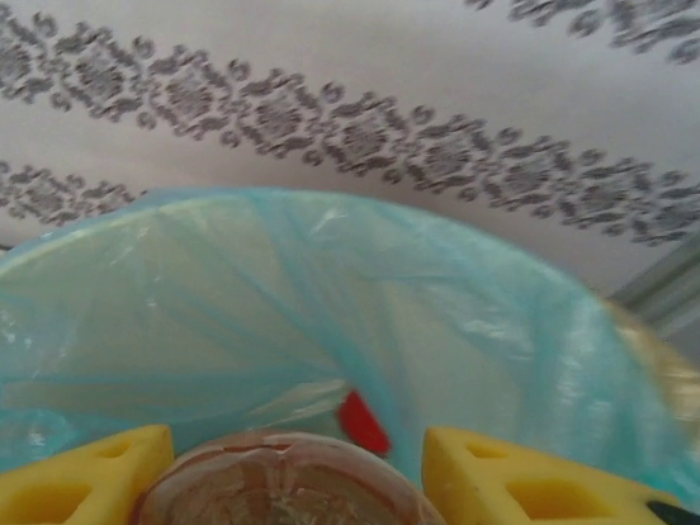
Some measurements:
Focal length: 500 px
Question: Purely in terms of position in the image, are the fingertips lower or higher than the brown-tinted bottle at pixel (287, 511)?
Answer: In the image, the fingertips appear higher than the brown-tinted bottle at pixel (287, 511).

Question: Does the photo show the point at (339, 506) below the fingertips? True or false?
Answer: True.

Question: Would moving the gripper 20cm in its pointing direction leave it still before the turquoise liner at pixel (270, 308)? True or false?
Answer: False.

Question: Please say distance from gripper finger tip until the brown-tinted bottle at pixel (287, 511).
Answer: Close to 17mm.

